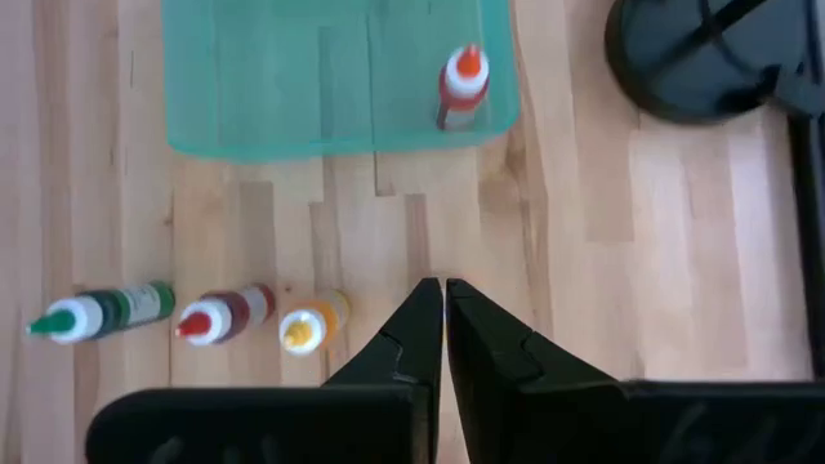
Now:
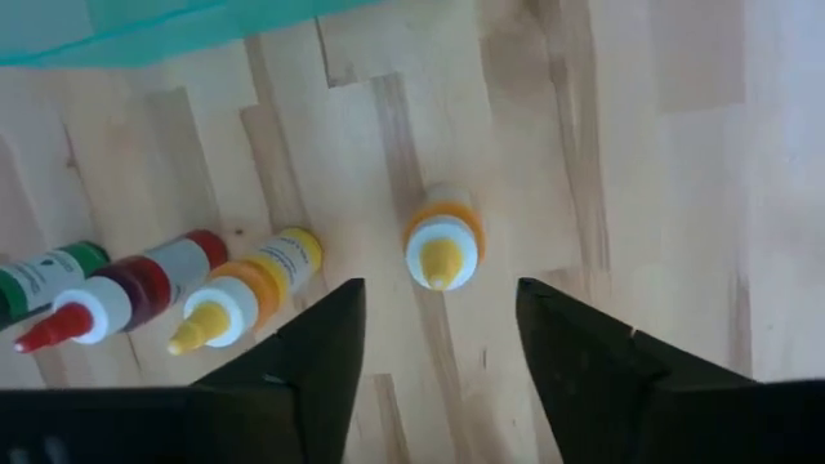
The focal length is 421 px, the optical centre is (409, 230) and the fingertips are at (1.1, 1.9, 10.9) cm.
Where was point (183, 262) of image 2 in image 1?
[254, 302]
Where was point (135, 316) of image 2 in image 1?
[230, 330]
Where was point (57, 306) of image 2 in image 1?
[187, 313]
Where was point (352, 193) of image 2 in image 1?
[379, 272]
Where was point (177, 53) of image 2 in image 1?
[272, 159]
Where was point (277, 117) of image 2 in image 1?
[335, 212]
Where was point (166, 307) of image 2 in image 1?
[243, 329]
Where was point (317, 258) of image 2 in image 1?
[347, 314]
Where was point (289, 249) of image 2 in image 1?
[337, 302]
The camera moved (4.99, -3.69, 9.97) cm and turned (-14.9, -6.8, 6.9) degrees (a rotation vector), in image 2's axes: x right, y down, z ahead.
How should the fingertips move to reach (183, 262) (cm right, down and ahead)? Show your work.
Same point in image 1: (254, 302)
Lens distortion: small
Corrected for the turn = (254, 302) rotated by (14.9, 6.8, -6.9) degrees = (313, 206)
Parallax in x = 313 − 183 = 130 px
Pixels from centre = 313 − 409 = -96 px
Depth = (focal length × move right − pixels from centre × move ahead) ÷ parallax = (421 × 4.99 − (-96) × 9.97) ÷ 130 = (2100.79 − (-957.12)) ÷ 130 = 3057.91 ÷ 130 = 23.5 cm
Right of the camera = (x − centre x) × depth ÷ focal length = (183 − 409) × 23.5 ÷ 421 = -12.6 cm
Down from the camera = (y − centre y) × depth ÷ focal length = (262 − 230) × 23.5 ÷ 421 = 1.8 cm
From the fingertips = (right, down, depth) − fingertips = (-12.6, 1.8, 23.5) − (1.1, 1.9, 10.9) = (-13.7, -0.1, 12.6) cm
If I closed now, would that point be between the fingertips? no
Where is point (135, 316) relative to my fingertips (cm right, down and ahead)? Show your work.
Same point in image 1: (230, 330)
Lens distortion: small
Corrected for the turn = (230, 330) rotated by (14.9, 6.8, -6.9) degrees = (297, 233)
Parallax in x = 297 − 135 = 162 px
Pixels from centre = 297 − 409 = -112 px
Depth = (focal length × move right − pixels from centre × move ahead) ÷ parallax = (421 × 4.99 − (-112) × 9.97) ÷ 162 = (2100.79 − (-1116.64)) ÷ 162 = 3217.43 ÷ 162 = 19.9 cm
Right of the camera ≈ -13.1 cm
Down from the camera ≈ 4.1 cm
From the fingertips = (right, down, depth) − fingertips = (-13.1, 4.1, 19.9) − (1.1, 1.9, 10.9) = (-14.2, 2.2, 9.0) cm
If I closed now, would that point be between the fingertips? no
